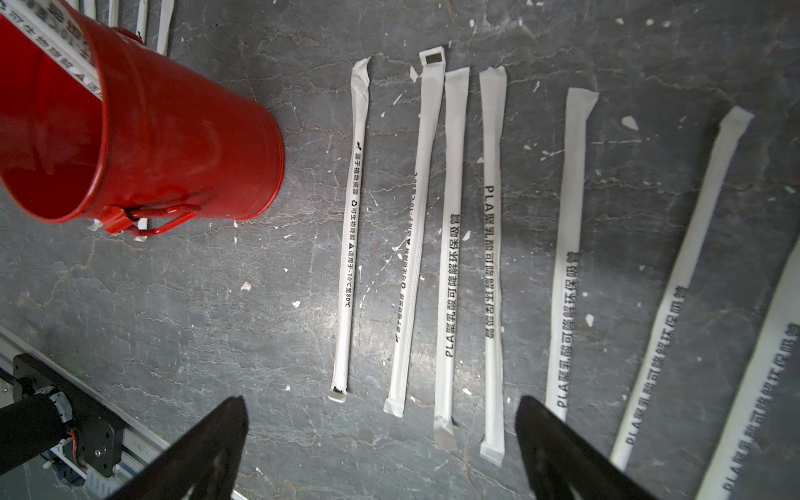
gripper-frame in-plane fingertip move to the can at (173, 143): 0.11 m to the left; 0.07 m up
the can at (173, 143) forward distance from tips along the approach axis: 0.09 m
